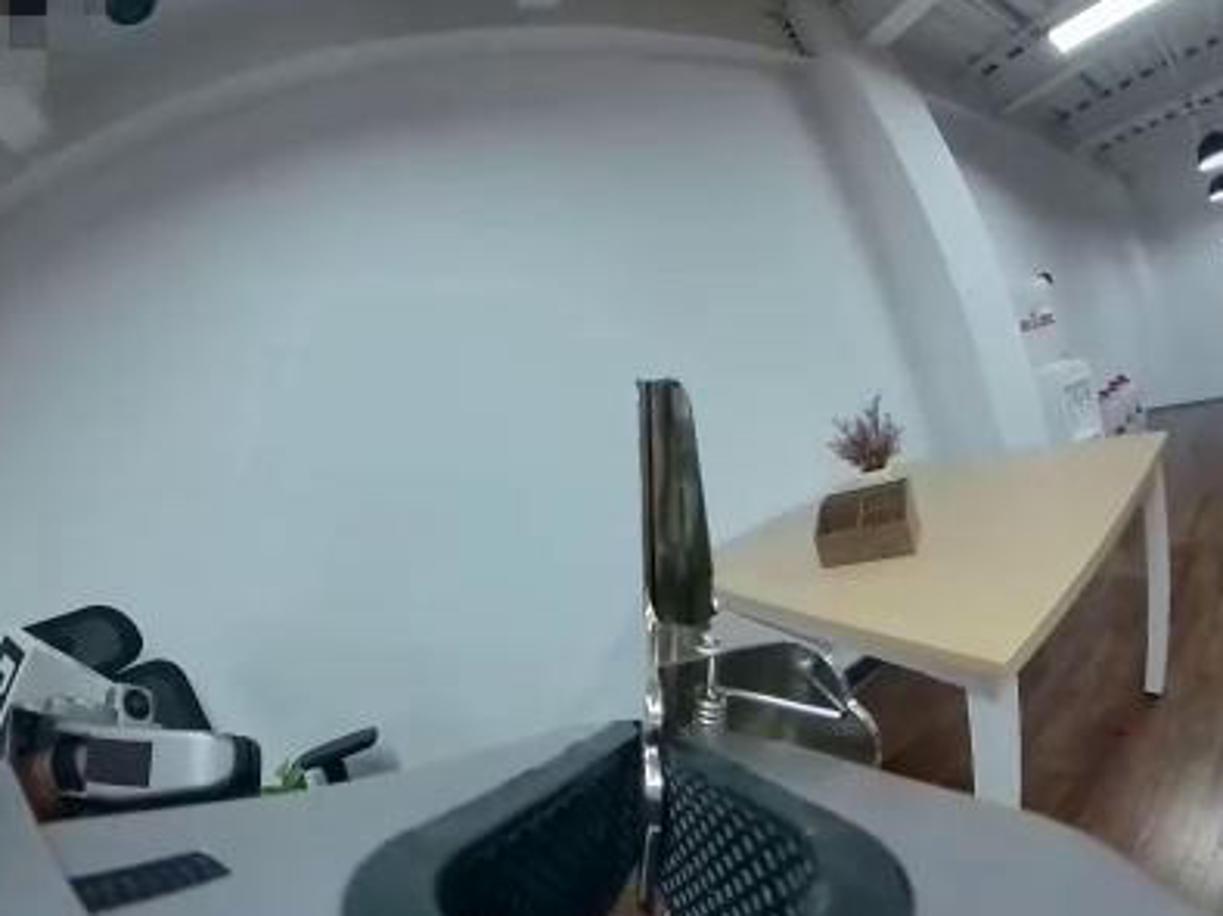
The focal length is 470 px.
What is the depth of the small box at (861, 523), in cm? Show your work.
Actual span ≈ 18.6 cm
Opposite edges: (819, 531), (914, 515)
Span in pixels = √((914 - 819)² + (531 - 515)²) = 96 px
Distance from the camera = focal length · actual span / span in pixels = 470 · 18.6 / 96 = 91.1 cm
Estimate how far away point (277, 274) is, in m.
0.884
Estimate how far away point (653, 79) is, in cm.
124.3
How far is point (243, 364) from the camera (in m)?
0.857
